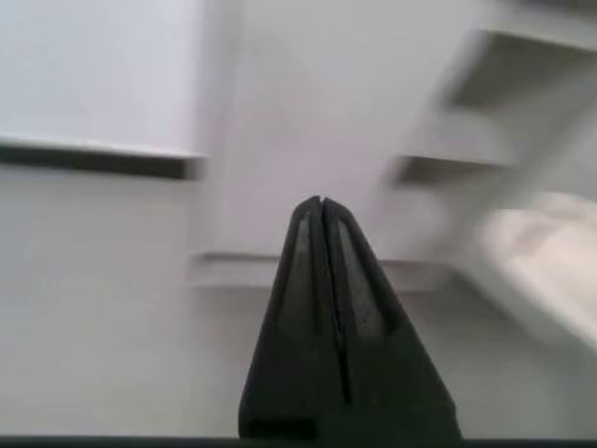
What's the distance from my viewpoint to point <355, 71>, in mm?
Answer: 448
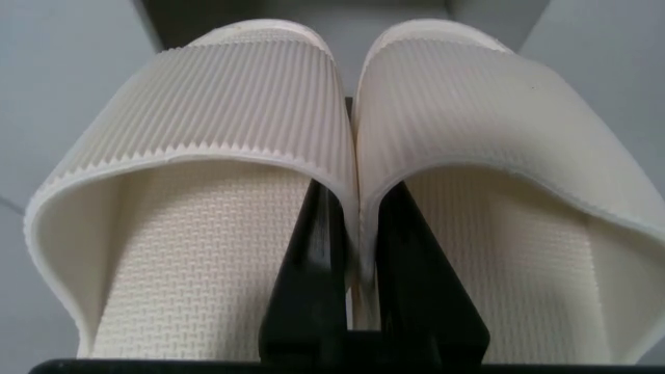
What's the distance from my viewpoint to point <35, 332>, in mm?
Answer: 555
